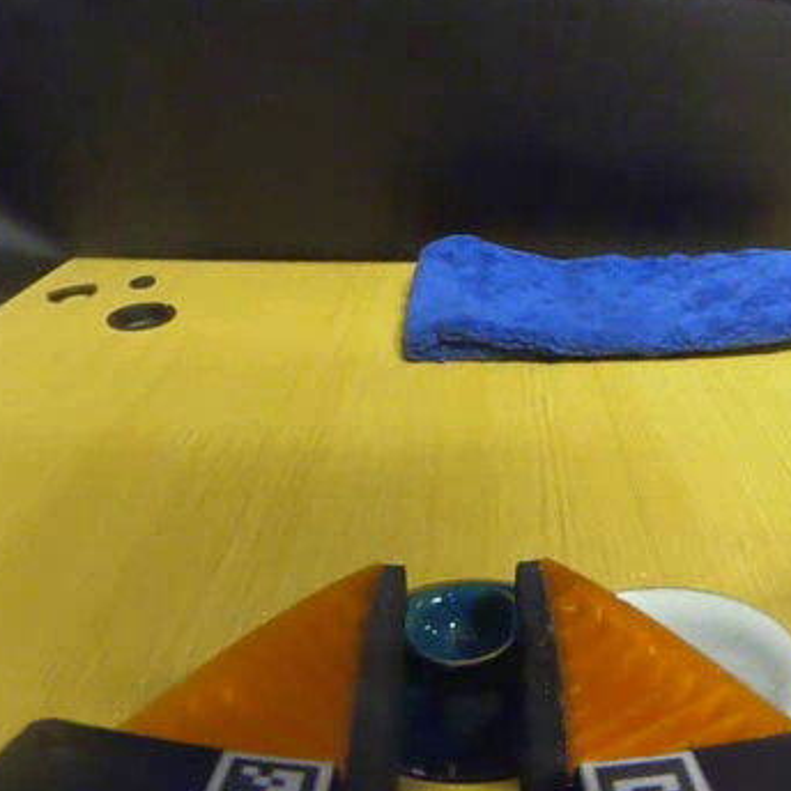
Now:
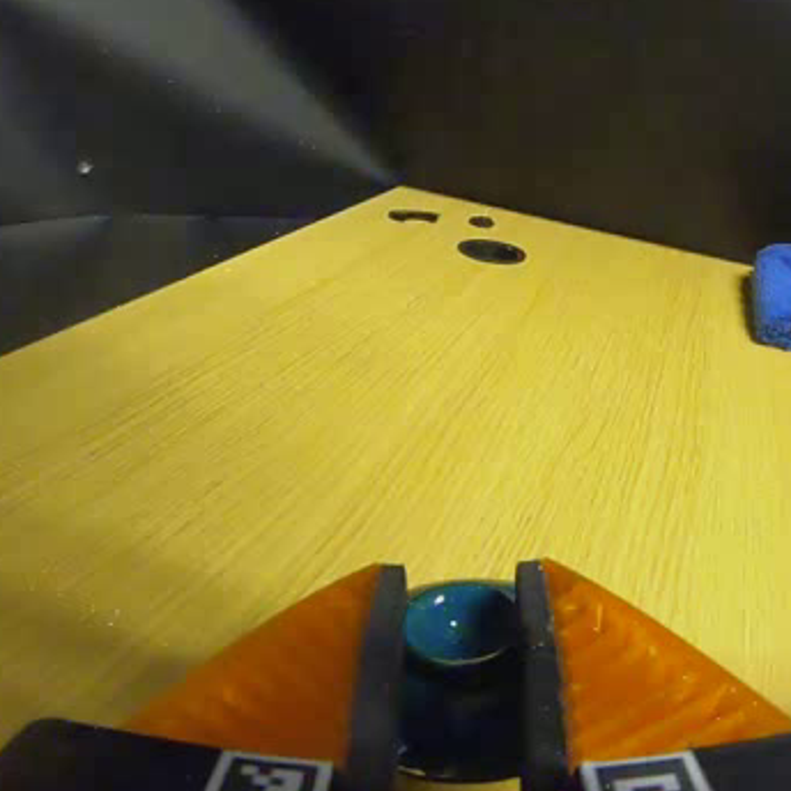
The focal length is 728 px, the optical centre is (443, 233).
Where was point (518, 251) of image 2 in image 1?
[169, 310]
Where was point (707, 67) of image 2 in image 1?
[306, 76]
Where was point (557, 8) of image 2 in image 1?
[142, 50]
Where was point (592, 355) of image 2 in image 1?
[216, 417]
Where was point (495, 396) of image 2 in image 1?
[100, 490]
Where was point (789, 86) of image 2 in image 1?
[397, 76]
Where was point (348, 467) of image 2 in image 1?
out of view
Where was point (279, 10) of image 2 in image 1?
out of view
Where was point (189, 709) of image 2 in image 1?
on the gripper
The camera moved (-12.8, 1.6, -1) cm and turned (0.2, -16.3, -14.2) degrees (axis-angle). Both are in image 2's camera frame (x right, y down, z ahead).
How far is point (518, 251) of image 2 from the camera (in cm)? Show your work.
In image 1: (169, 310)
Lens distortion: too large to triangulate
Depth by eye ≈ 59.7 cm
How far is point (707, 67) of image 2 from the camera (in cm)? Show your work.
In image 1: (306, 76)
Lens distortion: too large to triangulate
Depth by eye ≈ 54.9 cm
